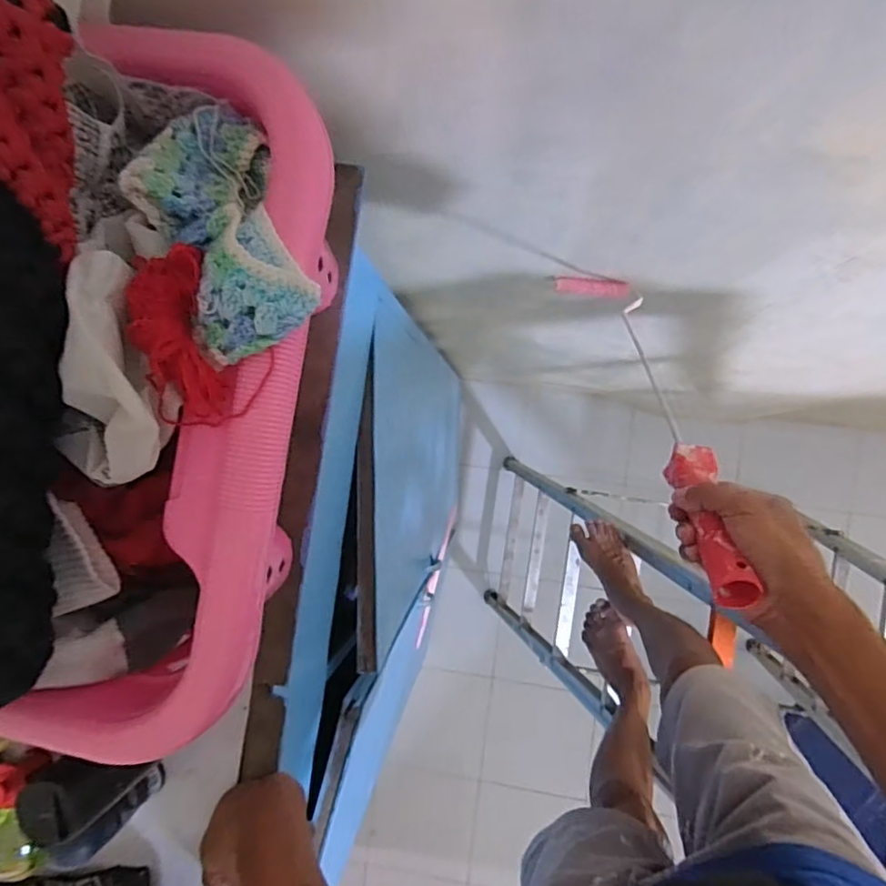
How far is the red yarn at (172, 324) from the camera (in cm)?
29.3
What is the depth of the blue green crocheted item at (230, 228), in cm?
30.2
